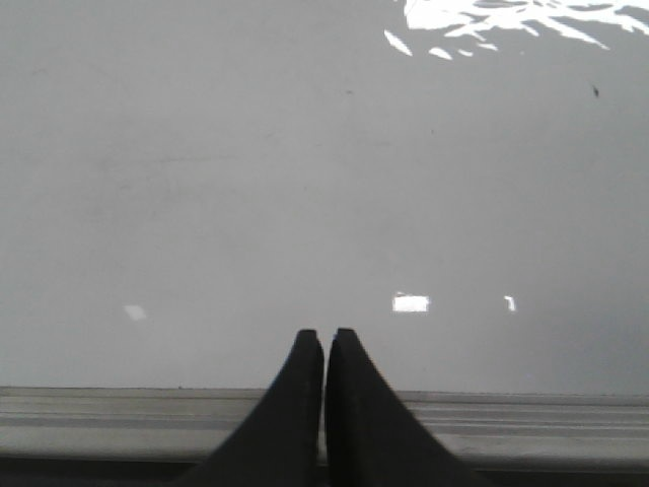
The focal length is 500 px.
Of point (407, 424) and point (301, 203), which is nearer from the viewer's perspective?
point (407, 424)

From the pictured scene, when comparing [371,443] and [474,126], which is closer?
[371,443]

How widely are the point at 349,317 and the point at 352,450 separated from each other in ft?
0.336

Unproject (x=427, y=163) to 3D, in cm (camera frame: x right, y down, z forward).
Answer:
(3.7, -2.1, 18.1)

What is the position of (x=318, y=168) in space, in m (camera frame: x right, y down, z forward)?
(-0.002, -0.020, 0.182)

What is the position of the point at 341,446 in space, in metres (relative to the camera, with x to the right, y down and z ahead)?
(0.003, 0.036, 0.082)

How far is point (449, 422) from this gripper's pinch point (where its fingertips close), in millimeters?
62

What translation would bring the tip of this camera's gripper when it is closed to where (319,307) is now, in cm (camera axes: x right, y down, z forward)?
(-0.1, -0.4, 5.7)

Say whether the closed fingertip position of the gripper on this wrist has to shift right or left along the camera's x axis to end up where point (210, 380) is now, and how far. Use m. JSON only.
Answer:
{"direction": "left", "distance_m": 0.038}

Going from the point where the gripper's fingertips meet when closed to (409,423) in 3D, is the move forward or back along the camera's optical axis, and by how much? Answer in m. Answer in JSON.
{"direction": "back", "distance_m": 0.040}

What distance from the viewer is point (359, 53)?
18.5 cm

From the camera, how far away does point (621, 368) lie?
0.160 metres

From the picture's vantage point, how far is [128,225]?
18.4cm

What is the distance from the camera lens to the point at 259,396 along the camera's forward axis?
16.5 cm

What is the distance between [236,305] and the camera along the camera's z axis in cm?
17.5

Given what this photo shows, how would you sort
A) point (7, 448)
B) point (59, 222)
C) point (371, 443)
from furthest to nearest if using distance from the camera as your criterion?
point (59, 222) → point (7, 448) → point (371, 443)

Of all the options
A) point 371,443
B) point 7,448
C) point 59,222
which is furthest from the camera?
point 59,222

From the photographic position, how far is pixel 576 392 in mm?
160

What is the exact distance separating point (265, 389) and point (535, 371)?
0.089 m

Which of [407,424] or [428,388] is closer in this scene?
[407,424]

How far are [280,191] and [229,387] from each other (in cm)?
7.0

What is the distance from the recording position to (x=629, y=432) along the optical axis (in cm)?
15.0

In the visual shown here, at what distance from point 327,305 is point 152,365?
6.3 centimetres

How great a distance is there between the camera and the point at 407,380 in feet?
0.539

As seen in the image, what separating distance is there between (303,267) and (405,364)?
0.047 meters

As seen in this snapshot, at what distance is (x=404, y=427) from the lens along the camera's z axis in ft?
0.248

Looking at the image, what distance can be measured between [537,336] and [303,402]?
0.368ft
